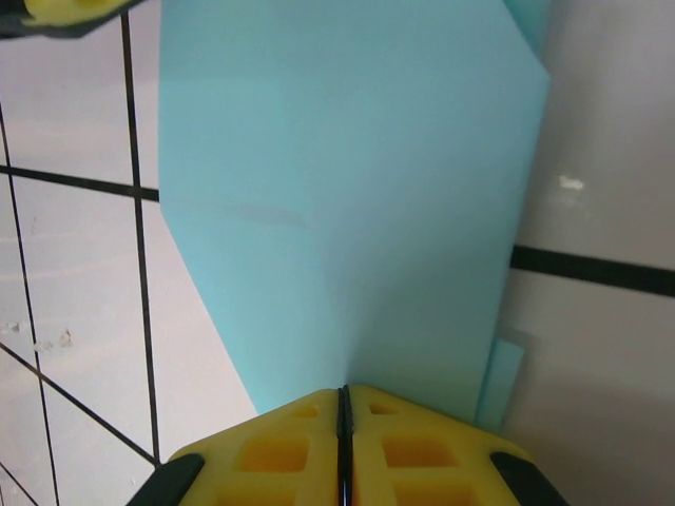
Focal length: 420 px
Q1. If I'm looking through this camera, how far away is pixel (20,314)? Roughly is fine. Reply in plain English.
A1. Relative to the camera, pixel (20,314) sits at a depth of 0.21 metres.

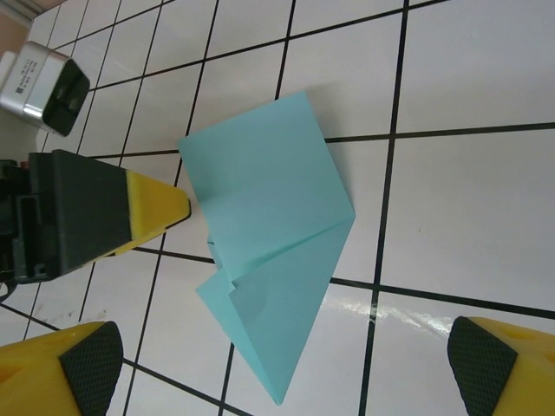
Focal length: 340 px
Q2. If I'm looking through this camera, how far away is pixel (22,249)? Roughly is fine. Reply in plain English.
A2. Relative to the camera, pixel (22,249) sits at a depth of 0.16 metres.

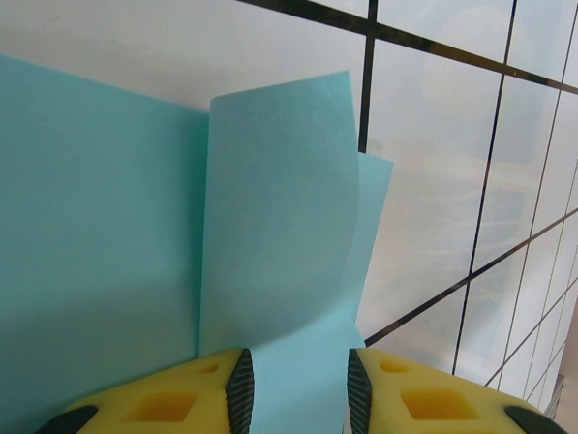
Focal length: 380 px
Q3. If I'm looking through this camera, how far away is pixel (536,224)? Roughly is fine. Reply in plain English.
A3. Relative to the camera, pixel (536,224) sits at a depth of 0.26 metres.

